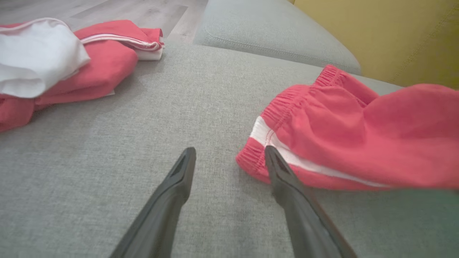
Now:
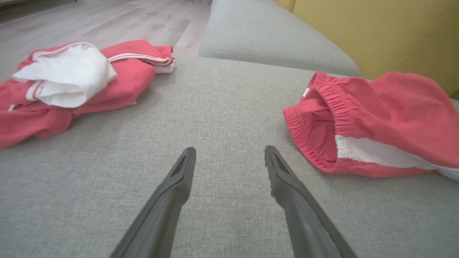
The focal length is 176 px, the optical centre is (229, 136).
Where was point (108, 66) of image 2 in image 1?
[79, 48]
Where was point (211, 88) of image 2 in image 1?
[204, 80]
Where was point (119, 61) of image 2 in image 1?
[95, 43]
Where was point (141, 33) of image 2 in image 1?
[134, 18]
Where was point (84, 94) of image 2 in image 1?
[42, 82]
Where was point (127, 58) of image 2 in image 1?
[105, 40]
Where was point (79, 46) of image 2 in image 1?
[45, 22]
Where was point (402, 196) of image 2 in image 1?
[413, 213]
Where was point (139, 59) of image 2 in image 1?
[120, 42]
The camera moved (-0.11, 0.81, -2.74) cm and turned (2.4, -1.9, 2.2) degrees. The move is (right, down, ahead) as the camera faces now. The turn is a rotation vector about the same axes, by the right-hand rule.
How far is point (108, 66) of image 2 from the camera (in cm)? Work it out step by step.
Match in image 1: (79, 48)
Lens distortion: too large to triangulate
Depth by eye ~ 18.3 cm
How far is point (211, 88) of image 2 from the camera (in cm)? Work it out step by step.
Match in image 1: (204, 80)
Lens distortion: small
Corrected for the turn = (204, 80) rotated by (-2.4, 1.9, -2.2) degrees = (208, 89)
Parallax in x = 208 - 211 = -3 px, too small to triangulate
Depth by eye ~ 25.6 cm
